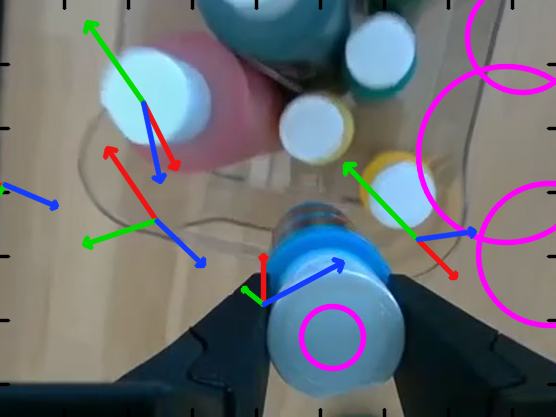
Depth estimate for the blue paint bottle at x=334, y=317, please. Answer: ~9 cm
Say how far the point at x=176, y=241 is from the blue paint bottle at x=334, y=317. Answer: ~25 cm
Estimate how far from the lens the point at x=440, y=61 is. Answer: ~27 cm
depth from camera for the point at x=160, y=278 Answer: ~33 cm
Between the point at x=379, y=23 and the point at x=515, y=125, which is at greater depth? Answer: the point at x=515, y=125
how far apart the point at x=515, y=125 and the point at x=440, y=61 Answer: ~6 cm
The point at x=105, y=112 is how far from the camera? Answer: ~31 cm
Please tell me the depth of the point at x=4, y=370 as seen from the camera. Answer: ~36 cm
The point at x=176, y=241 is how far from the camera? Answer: ~32 cm
